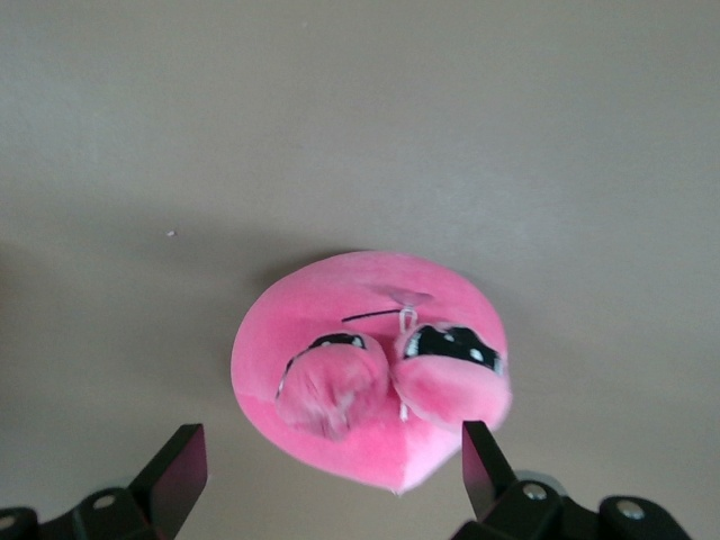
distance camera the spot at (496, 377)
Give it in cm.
24 cm
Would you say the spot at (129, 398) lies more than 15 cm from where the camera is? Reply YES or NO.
YES
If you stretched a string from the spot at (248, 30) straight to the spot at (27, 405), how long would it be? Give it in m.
0.35 m
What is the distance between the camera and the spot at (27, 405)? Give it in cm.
36 cm
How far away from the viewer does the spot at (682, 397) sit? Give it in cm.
36 cm
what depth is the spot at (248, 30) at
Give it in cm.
32 cm
